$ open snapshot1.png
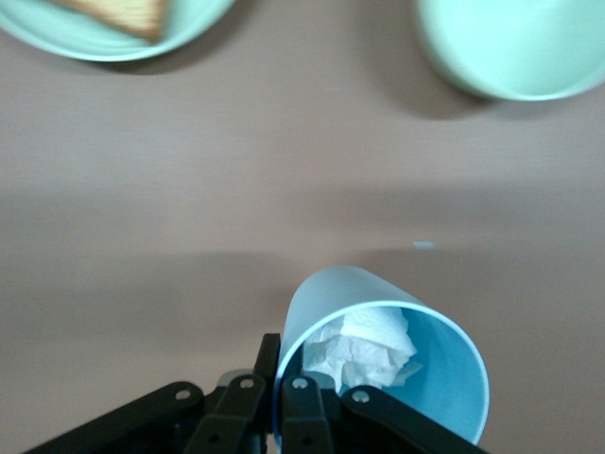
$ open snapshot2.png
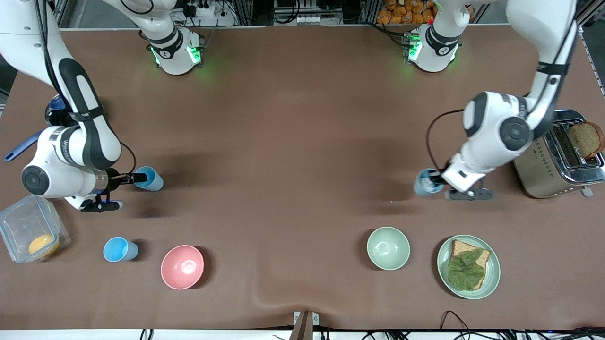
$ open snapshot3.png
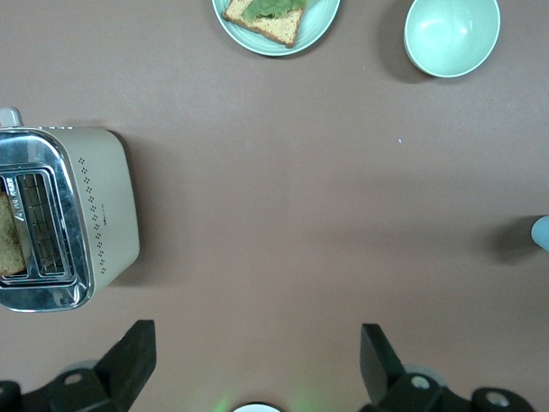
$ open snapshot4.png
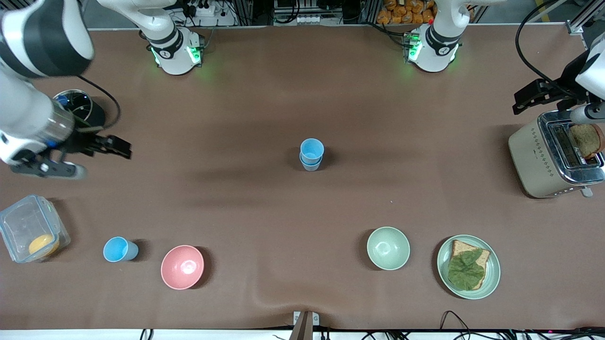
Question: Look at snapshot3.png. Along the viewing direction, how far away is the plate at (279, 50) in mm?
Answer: The depth is 554mm.

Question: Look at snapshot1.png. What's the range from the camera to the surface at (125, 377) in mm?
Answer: It's roughly 288mm from the lens.

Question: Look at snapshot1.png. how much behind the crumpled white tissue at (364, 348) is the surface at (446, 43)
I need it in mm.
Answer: It's 75mm farther away.

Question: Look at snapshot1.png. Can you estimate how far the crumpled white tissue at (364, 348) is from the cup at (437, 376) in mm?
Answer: Somewhere around 34mm.

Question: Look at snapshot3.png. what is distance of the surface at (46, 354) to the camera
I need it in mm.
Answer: Its depth is about 710mm.

